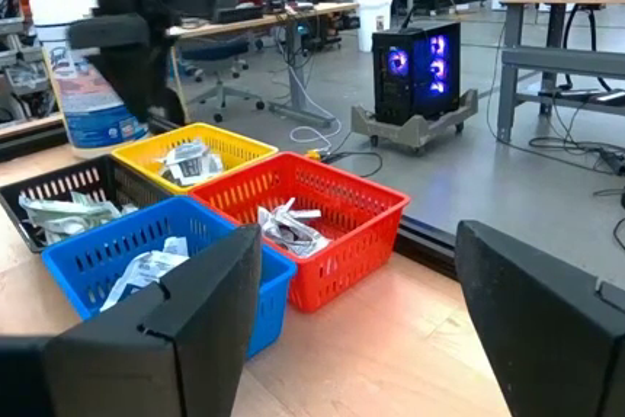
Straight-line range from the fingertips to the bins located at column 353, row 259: 234 millimetres.
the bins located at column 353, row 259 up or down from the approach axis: Down.
